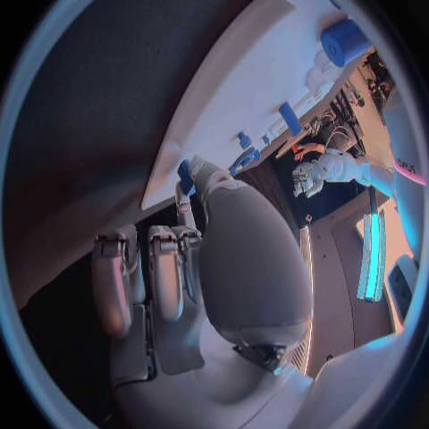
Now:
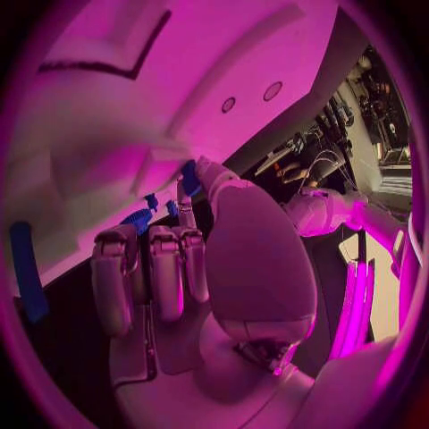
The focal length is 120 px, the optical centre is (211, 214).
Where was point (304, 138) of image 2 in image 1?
[320, 120]
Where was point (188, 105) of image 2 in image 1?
[301, 101]
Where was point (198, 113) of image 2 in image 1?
[302, 104]
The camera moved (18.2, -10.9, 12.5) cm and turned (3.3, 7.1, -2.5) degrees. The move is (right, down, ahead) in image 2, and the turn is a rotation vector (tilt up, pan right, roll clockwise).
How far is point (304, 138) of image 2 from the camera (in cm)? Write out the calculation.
Match in image 1: (320, 120)
Lens distortion: too large to triangulate
Depth by eye ≈ 85.4 cm
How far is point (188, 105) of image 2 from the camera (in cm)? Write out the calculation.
Match in image 1: (301, 101)
Lens distortion: too large to triangulate
Depth by eye ≈ 6.4 cm
